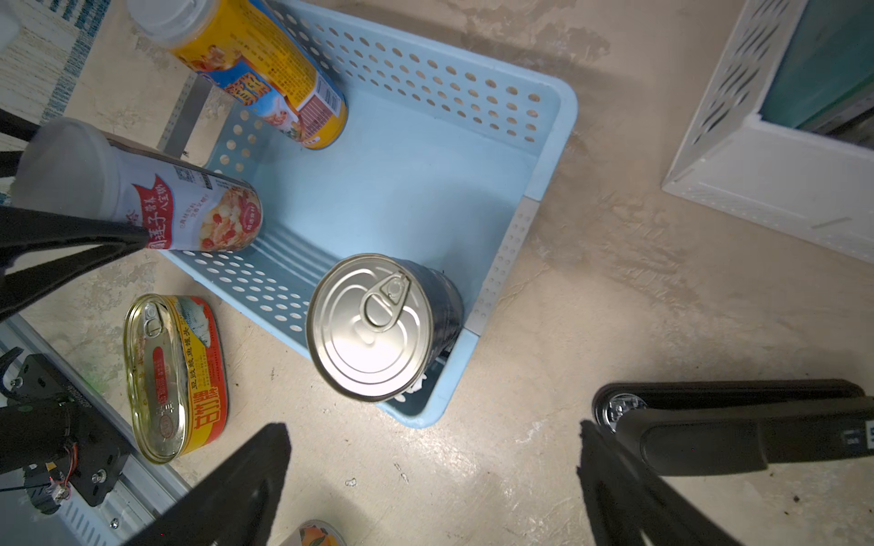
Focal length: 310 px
How far is the fingertip position from the yellow can at column 177, row 383 (cm)? Tell me briefly.
=> Looks like 31.0 centimeters.
The basket at column 429, row 183: how far above or below the gripper axis, as the wrist camera sees it (cm)? Tell me briefly.
=> It's 2.9 centimeters up.
How far is the basket at column 429, row 183 laterally from where the fingertips are (cm)? Reply in plain English.
=> Roughly 0.5 centimeters to the left for the basket at column 429, row 183.
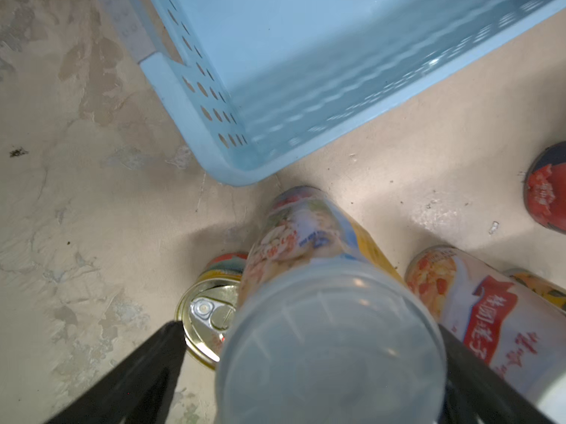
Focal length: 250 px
How far is the fingertip position from the basket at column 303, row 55 (cm)? Tell me briefly.
=> Looks like 16.7 centimeters.
